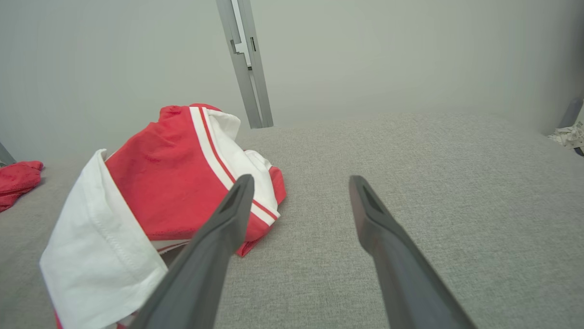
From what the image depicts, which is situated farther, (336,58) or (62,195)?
(336,58)

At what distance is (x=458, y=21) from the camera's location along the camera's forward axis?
1.946 ft

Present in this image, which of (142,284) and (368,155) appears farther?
(368,155)

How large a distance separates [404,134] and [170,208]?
32.8cm

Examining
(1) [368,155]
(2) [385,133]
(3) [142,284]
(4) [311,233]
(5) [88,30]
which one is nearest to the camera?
(3) [142,284]

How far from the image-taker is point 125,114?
29.88 inches

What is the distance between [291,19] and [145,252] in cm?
62.4

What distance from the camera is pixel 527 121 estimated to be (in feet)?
2.40

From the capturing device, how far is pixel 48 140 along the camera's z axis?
823 millimetres

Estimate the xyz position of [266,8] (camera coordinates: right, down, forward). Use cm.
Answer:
(-6.4, -39.7, 59.3)

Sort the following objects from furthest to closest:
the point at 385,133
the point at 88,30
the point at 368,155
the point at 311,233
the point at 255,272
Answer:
the point at 88,30 > the point at 385,133 > the point at 368,155 > the point at 311,233 > the point at 255,272

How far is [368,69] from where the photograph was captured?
0.67m

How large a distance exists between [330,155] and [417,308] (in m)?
0.28

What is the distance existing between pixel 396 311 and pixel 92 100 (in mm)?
976

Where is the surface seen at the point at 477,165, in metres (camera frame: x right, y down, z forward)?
(0.223, 0.001, 0.280)

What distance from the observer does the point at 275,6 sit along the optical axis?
1.936 ft

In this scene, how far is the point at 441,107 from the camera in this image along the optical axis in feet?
2.36

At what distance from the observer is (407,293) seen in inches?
2.41

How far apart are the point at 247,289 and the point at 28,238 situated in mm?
293

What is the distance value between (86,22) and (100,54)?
0.274 ft

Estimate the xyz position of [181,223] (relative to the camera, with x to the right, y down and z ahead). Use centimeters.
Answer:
(-9.0, 4.8, 19.2)

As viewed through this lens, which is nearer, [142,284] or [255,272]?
[142,284]

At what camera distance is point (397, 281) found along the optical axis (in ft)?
0.21
